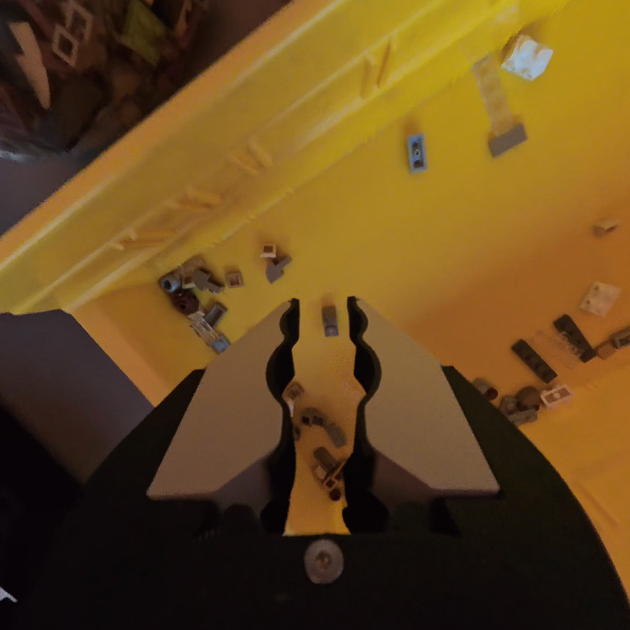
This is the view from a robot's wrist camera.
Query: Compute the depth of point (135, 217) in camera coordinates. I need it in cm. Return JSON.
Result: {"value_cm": 10.3}
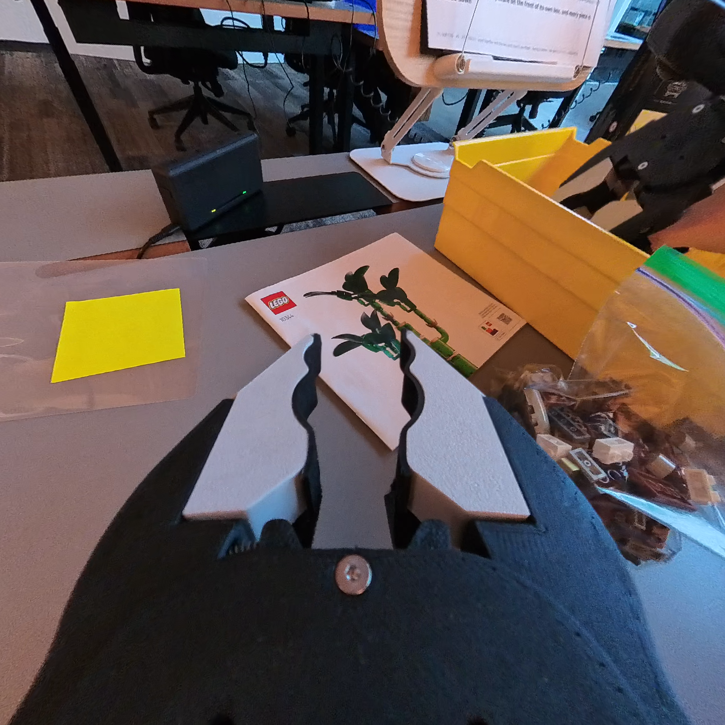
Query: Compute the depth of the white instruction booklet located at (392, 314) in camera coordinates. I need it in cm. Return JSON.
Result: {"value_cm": 27.8}
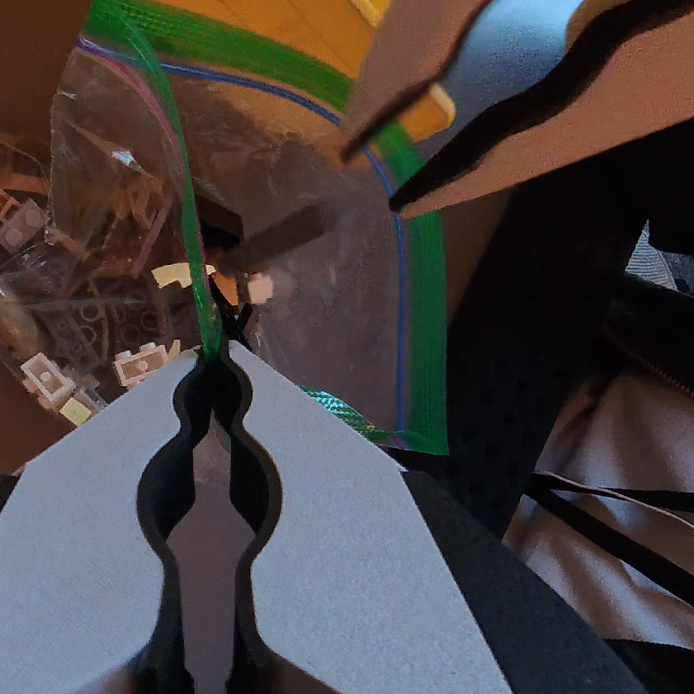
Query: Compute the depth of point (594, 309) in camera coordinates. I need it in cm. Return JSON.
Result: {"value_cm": 43.0}
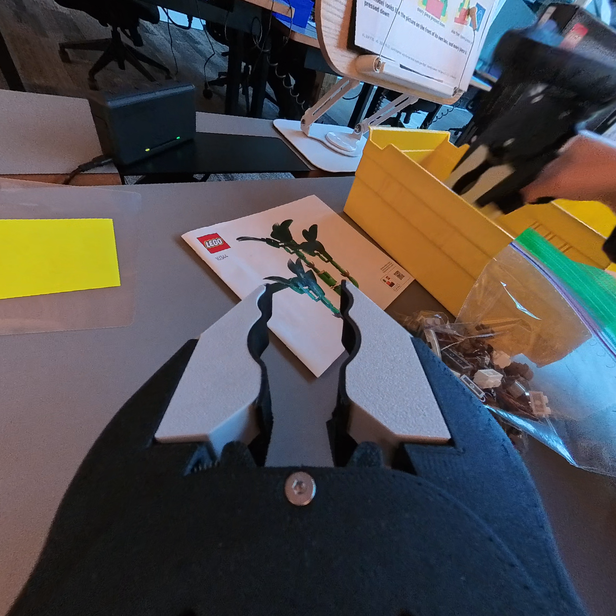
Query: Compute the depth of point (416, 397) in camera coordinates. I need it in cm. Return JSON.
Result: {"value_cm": 7.2}
